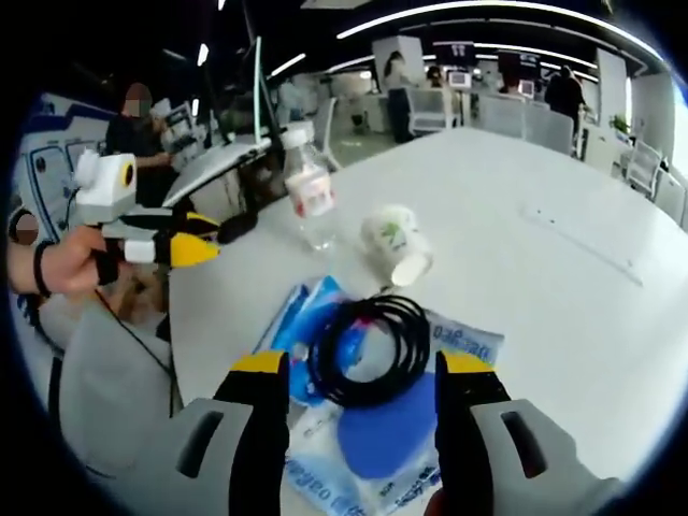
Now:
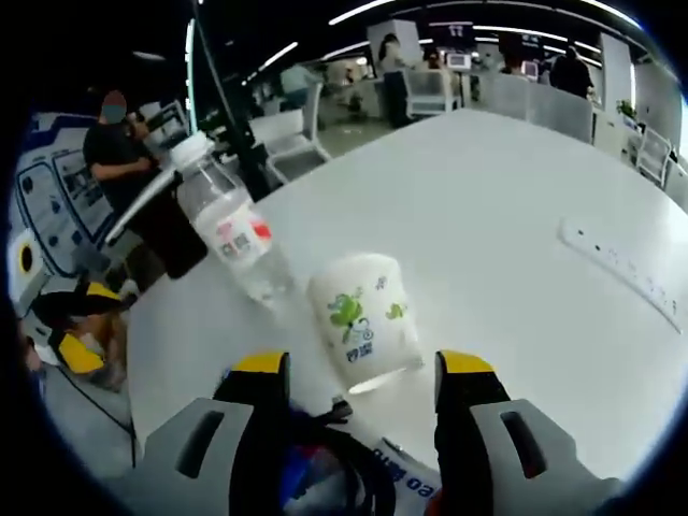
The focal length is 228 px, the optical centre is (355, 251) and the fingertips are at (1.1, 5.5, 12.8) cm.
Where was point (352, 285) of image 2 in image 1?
[392, 218]
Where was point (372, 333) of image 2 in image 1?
[406, 237]
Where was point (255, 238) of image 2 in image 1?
[329, 196]
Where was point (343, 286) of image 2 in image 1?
[388, 219]
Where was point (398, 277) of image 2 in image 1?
[415, 221]
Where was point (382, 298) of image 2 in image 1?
[409, 225]
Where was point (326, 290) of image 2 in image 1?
[378, 221]
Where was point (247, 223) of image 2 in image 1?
[327, 186]
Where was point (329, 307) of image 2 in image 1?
[380, 229]
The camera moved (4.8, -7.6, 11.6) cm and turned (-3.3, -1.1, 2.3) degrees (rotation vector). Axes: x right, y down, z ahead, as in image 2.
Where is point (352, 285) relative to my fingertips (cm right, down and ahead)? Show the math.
Same point in image 1: (392, 218)
Lens distortion: small
Corrected for the turn = (392, 218) rotated by (3.3, 1.1, -2.3) degrees = (395, 203)
Disparity in y = 203 - 285 = -82 px
Pixels from centre = 203 - 251 = -48 px
Depth = (focal length * move down - pixels from centre * move ahead) / disparity = (228 * (-7.6) - (-48) * 11.6) / (-82) = (-1732.8 - (-556.8)) / (-82) = -1176 / (-82) = 14.3 cm
Right of the camera = (x - centre x) * depth / focal length = (352 - 355) * 14.3 / 228 = -0.2 cm
Down from the camera = (y - centre y) * depth / focal length = (285 - 251) * 14.3 / 228 = 2.1 cm
Offset = (right, down, depth) - fingertips = (-0.2, 2.1, 14.3) - (1.1, 5.5, 12.8) = (-1.3, -3.4, 1.5) cm
Between the fingers? no
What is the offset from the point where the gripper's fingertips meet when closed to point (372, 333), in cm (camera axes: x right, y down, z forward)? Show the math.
Same point in image 1: (406, 237)
Lens distortion: small
Corrected for the turn = (406, 237) rotated by (3.3, 1.1, -2.3) degrees = (410, 222)
Disparity in y = 222 - 333 = -111 px
Pixels from centre = 222 - 251 = -29 px
Depth = (focal length * move down - pixels from centre * move ahead) / disparity = (228 * (-7.6) - (-29) * 11.6) / (-111) = (-1732.8 - (-336.4)) / (-111) = -1396.4 / (-111) = 12.6 cm
Right of the camera ≈ 1.0 cm
Down from the camera ≈ 4.7 cm
Offset = (right, down, depth) - fingertips = (1.0, 4.7, 12.6) - (1.1, 5.5, 12.8) = (-0.1, -0.8, -0.2) cm
Between the fingers? yes
